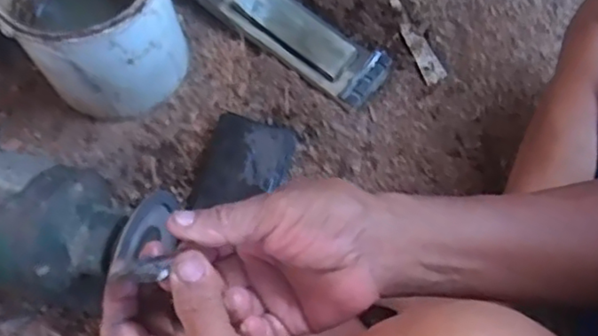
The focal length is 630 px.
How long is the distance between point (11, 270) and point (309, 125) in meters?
0.357

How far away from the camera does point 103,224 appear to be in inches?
24.46

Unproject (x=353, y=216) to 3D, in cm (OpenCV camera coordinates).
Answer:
(3.3, 2.8, 36.3)

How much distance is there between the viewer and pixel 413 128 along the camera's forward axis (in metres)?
0.788

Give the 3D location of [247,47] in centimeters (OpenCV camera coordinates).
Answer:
(-6.4, -16.3, 86.0)

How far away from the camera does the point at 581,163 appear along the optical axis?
57.8 centimetres

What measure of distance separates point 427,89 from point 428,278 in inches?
18.44

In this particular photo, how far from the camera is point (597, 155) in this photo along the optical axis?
1.878 ft

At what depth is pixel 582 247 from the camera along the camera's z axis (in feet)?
1.215

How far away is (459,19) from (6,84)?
1.959ft

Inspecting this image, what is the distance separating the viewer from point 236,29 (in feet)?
2.861

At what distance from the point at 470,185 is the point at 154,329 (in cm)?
44.7

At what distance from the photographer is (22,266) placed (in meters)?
0.599

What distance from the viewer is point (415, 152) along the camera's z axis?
767 mm

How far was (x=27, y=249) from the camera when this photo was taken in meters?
0.594

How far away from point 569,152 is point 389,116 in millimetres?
266

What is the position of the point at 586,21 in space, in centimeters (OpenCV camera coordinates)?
(28.9, -14.6, 59.5)
